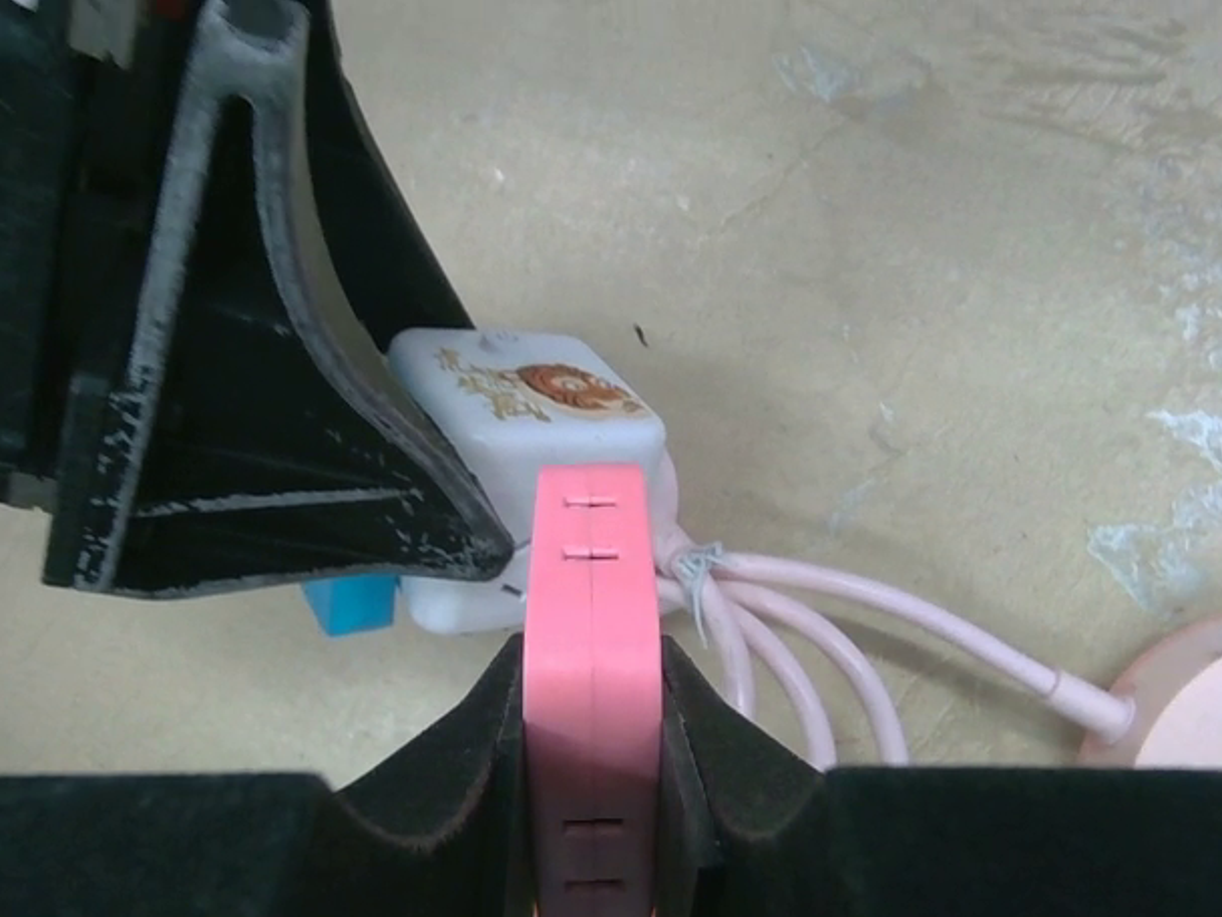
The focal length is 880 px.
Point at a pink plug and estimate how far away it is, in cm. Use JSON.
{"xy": [593, 662], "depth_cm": 10.2}
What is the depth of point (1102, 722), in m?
0.21
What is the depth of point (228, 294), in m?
0.12
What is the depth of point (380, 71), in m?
0.30
